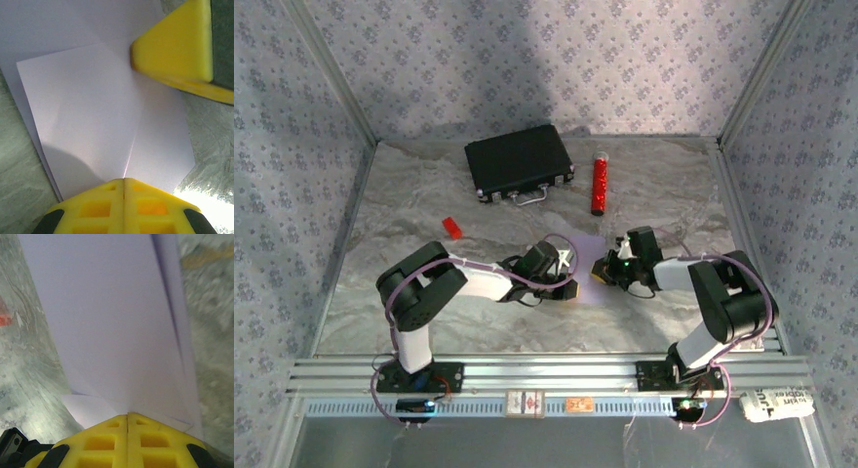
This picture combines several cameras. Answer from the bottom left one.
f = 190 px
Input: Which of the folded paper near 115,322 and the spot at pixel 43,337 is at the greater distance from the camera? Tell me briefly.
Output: The spot at pixel 43,337 is farther.
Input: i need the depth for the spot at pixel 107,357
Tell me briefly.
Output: About 9.6cm.
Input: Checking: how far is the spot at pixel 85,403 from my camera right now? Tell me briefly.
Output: 13.7cm, roughly.
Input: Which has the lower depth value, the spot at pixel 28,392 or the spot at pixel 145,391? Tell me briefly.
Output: Going with the spot at pixel 145,391.
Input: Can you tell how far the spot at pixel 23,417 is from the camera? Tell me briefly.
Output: The spot at pixel 23,417 sits about 51.5cm away.
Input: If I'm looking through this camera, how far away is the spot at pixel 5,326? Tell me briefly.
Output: Maybe 30.1cm.
